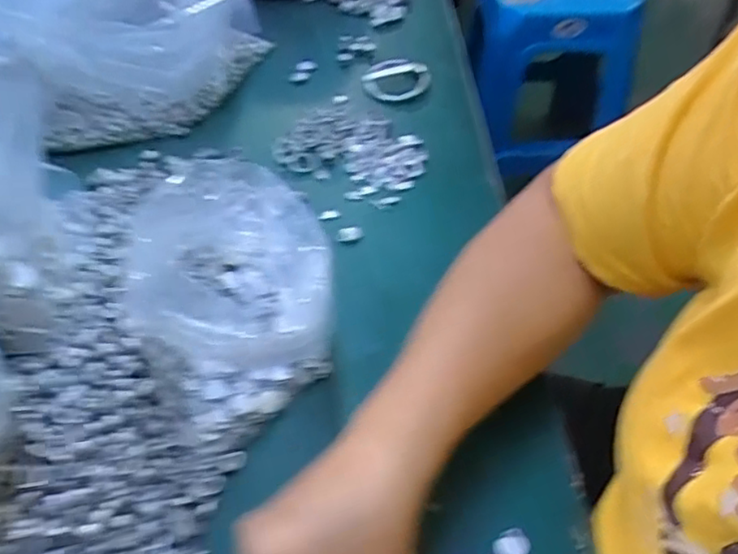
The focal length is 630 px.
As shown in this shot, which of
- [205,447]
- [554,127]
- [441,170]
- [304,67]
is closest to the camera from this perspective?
[205,447]

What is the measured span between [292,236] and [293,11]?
0.352 meters

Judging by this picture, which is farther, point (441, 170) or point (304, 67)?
point (304, 67)

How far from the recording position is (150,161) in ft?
1.798

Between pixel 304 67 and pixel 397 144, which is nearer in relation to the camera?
pixel 397 144

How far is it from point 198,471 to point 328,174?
0.266 metres

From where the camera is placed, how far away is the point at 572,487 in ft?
1.176

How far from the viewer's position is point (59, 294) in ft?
1.290

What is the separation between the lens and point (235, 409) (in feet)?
1.238

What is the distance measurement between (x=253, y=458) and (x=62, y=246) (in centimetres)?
19.2

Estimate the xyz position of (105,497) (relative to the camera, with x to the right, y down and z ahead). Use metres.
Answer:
(-0.141, 0.118, 0.340)

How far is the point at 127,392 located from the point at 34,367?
0.053 meters

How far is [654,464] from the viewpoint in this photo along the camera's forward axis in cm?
26.9

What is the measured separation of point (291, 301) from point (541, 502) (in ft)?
0.647

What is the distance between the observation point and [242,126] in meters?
0.558

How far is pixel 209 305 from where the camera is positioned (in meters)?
0.420

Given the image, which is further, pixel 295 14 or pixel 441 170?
pixel 295 14

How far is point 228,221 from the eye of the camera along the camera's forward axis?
1.509ft

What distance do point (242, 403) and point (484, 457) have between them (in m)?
0.146

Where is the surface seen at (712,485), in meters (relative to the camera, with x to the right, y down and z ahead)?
(0.127, 0.077, 0.235)

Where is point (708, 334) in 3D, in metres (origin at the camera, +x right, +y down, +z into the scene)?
(0.133, 0.022, 0.249)

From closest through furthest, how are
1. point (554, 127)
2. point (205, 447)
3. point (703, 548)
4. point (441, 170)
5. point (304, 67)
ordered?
point (703, 548), point (205, 447), point (441, 170), point (304, 67), point (554, 127)

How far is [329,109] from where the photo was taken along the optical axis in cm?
57.1
